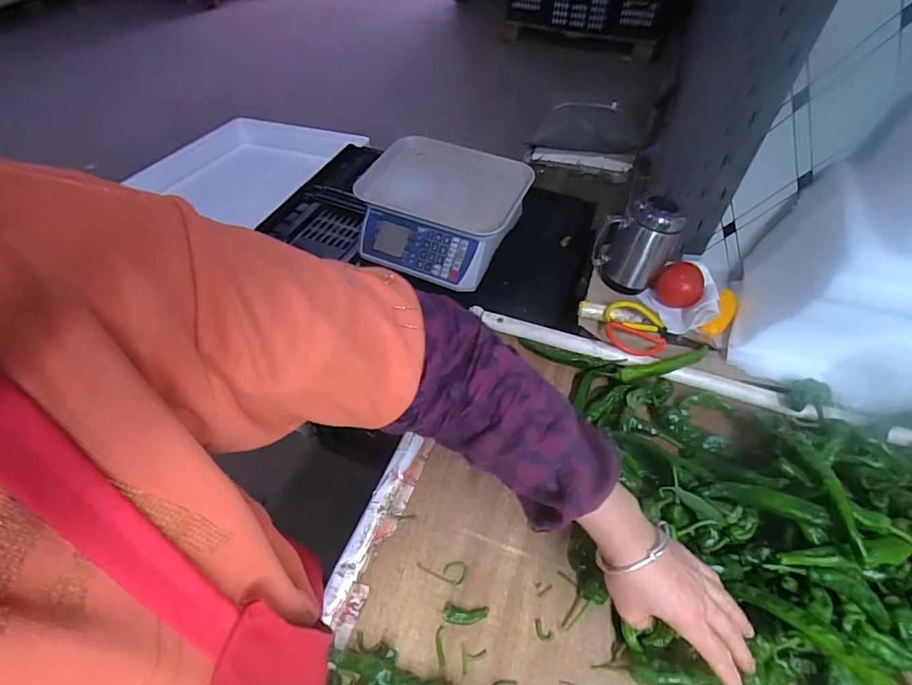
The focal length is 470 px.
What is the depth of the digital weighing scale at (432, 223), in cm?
86.2
